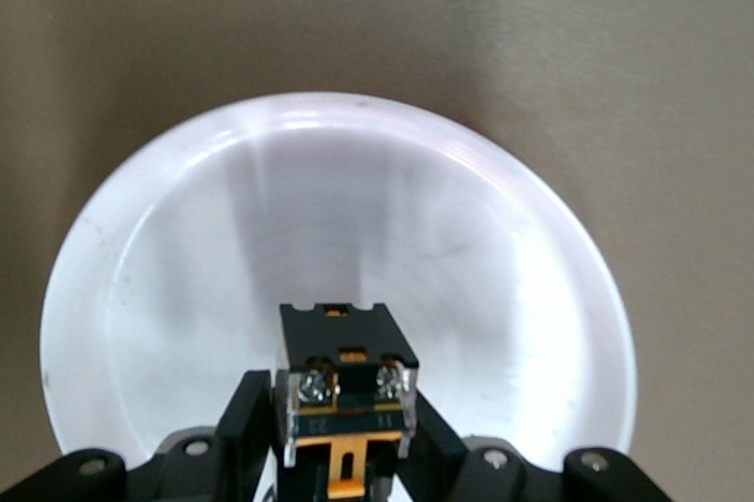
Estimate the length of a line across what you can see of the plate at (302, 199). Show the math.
Physical span ≈ 17.2 cm
Opposite edges: (50, 278), (613, 282)
Apparent span = √((613 − 50)² + (282 − 278)²) = 563 px
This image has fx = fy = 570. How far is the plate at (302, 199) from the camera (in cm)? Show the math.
Distance from the camera = focal length × physical span ÷ apparent span = 570 × 17.2 ÷ 563 = 17.4 cm
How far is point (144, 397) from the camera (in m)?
0.20
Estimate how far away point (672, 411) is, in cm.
18.9
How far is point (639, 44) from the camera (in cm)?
16.6
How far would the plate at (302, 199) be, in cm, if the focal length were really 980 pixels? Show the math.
Distance from the camera = focal length × physical span ÷ apparent span = 980 × 17.2 ÷ 563 = 29.9 cm
